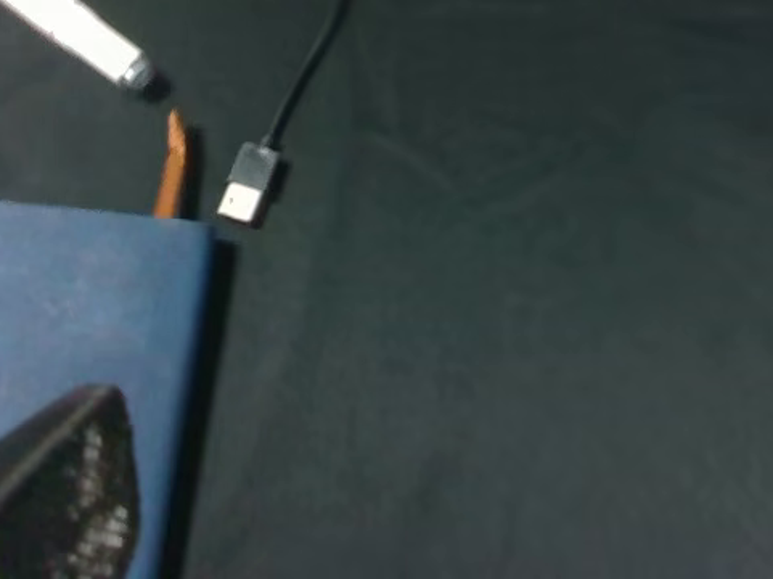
Question: If this image were a map with north pointing down, which of the slim white pen at (45, 7) or the blue hardcover notebook at (77, 307) would lie further north?
Answer: the blue hardcover notebook

Question: Which way would a fan aimed from the orange ribbon bookmark at (171, 166) at the slim white pen at (45, 7) push the air, right or left as seen by the camera?
Answer: left

Question: Suppose wrapping paper unrolled sideways across the frame reached the orange ribbon bookmark at (171, 166) first and the slim white pen at (45, 7) second. Which edge, left or right, did it start at?
Answer: right

